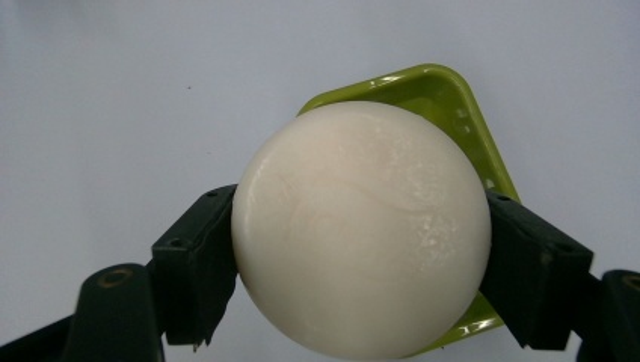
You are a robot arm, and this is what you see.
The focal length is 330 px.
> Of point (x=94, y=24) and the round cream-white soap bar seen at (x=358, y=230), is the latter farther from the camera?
No
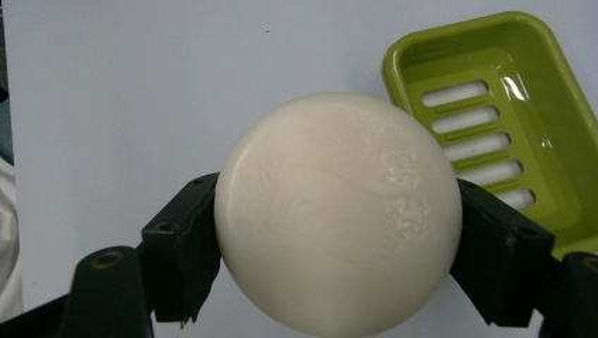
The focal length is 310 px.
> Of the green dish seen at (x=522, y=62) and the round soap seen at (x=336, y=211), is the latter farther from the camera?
No
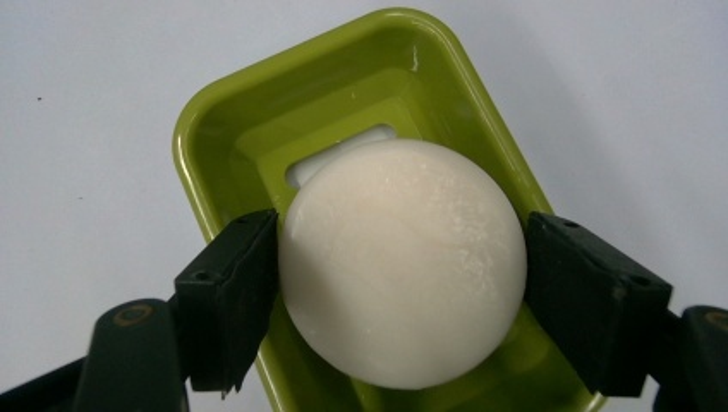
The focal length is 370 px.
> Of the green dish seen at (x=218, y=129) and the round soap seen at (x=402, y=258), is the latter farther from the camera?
No
